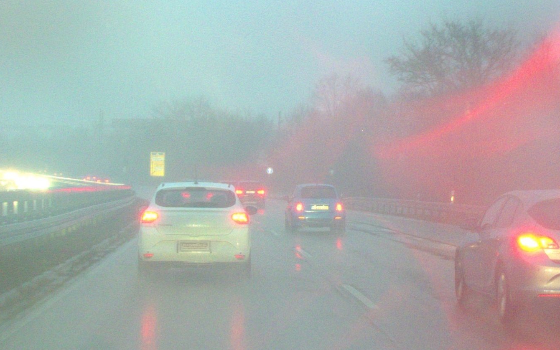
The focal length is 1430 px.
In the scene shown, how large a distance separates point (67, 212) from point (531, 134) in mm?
18585

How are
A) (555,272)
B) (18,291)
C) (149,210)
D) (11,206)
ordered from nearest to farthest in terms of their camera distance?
1. (555,272)
2. (18,291)
3. (149,210)
4. (11,206)

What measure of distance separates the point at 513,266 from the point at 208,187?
7156 mm

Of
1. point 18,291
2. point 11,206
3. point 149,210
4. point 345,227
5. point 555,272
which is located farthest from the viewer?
point 345,227

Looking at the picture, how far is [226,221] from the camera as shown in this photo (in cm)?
2055

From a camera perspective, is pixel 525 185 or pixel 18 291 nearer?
pixel 525 185

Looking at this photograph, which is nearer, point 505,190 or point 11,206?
point 505,190

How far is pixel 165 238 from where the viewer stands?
67.1 ft

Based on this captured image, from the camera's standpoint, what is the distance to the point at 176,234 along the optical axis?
20535mm

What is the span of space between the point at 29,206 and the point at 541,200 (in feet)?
44.5

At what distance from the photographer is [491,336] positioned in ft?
47.4

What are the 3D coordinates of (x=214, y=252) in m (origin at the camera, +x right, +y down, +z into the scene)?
(-0.94, 1.09, 20.41)

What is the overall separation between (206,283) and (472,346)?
6768 millimetres

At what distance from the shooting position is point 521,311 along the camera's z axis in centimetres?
1415

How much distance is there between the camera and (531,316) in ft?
47.4

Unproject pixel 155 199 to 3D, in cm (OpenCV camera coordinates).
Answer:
(-178, 35, 2051)

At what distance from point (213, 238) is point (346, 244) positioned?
71.0ft

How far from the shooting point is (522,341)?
1425cm

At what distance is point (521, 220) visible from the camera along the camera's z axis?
1436cm

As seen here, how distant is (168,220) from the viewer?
2054 centimetres

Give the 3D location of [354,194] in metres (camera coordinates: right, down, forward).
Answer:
(2.17, 0.58, 41.77)

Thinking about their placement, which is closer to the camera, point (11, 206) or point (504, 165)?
point (504, 165)

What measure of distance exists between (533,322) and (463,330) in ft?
2.32
